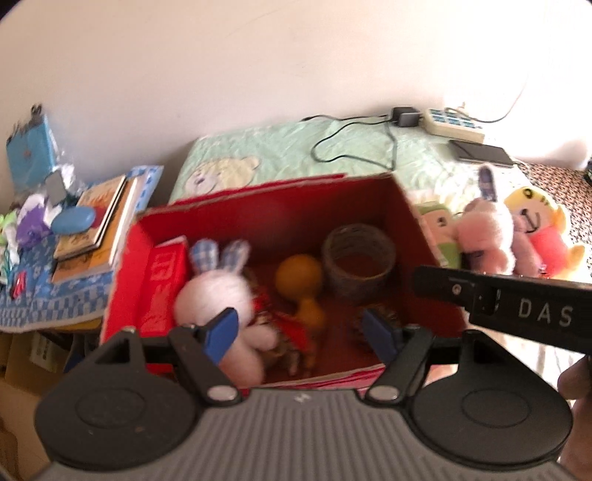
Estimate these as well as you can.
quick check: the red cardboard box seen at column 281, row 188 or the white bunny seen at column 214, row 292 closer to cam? The white bunny.
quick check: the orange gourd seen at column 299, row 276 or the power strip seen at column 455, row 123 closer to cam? The orange gourd.
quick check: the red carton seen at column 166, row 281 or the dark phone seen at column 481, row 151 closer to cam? The red carton.
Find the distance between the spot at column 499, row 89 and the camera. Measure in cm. 56.5 centimeters.
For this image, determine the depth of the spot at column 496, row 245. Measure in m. 0.262 meters.
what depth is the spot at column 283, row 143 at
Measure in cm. 58.0 centimeters.
